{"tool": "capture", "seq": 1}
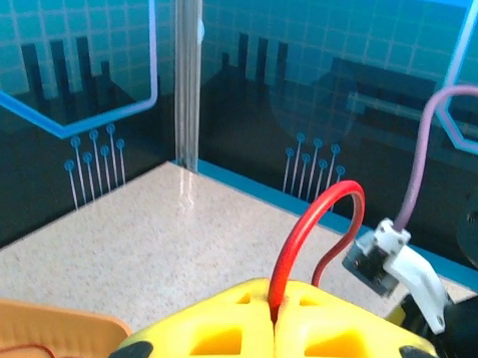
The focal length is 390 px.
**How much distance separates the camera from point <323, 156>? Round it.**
Approx. 74 cm

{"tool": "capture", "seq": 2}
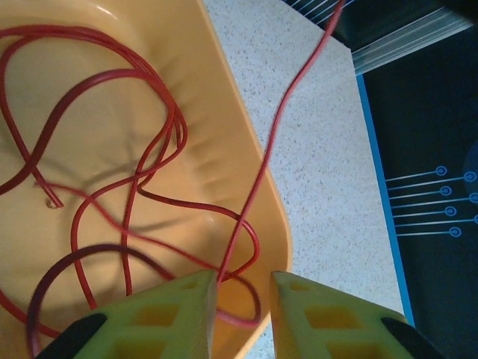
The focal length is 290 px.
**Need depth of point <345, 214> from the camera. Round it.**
Approx. 42 cm

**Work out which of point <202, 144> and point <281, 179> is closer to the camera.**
Point <202, 144>

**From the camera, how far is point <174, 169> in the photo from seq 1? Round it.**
Approx. 87 cm

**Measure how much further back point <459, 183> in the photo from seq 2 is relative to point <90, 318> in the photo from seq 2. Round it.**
Approx. 44 cm

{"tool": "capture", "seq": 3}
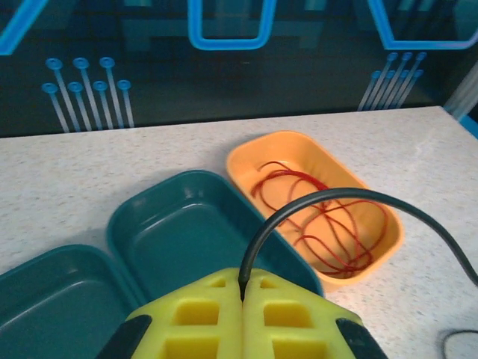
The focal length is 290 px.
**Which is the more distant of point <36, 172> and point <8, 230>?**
Point <36, 172>

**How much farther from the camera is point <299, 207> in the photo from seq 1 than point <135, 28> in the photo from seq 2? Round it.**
59 cm

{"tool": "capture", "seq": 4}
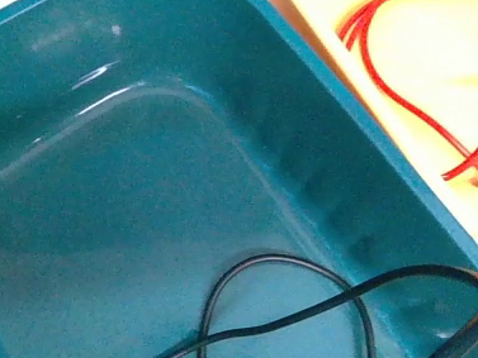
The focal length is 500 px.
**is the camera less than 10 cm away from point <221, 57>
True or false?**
False

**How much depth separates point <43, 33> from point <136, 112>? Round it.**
Approx. 5 cm

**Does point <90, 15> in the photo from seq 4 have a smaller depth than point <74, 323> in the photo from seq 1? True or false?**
True

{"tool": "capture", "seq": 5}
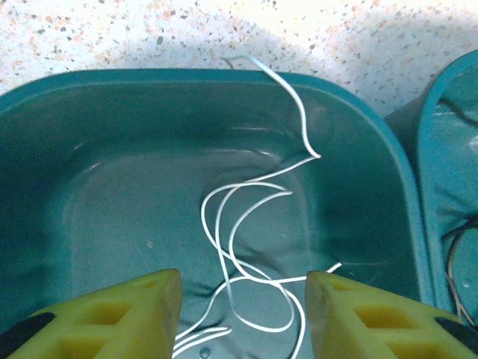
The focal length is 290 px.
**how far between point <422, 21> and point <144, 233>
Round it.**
Approx. 24 cm

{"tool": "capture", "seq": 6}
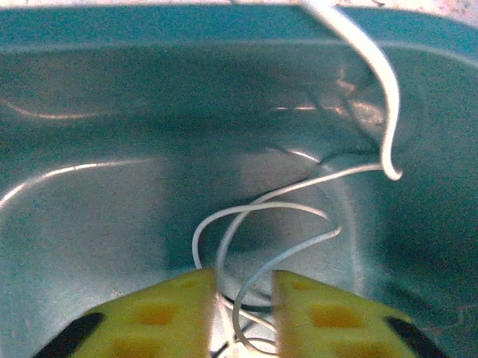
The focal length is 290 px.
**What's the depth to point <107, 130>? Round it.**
Approx. 8 cm

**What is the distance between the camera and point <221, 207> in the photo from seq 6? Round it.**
Approx. 10 cm

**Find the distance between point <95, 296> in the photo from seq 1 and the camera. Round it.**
Approx. 56 cm

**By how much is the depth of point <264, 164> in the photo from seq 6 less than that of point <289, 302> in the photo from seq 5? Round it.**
6 cm

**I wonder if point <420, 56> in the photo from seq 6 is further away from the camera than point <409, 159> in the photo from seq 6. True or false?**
False

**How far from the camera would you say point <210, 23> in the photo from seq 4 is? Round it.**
Approx. 19 cm

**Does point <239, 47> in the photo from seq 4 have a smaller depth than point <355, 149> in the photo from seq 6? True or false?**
False

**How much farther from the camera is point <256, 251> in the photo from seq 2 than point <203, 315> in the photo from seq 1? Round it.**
13 cm

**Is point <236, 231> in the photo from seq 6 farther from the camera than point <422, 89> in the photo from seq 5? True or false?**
False

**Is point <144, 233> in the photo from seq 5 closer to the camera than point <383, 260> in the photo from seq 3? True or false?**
True

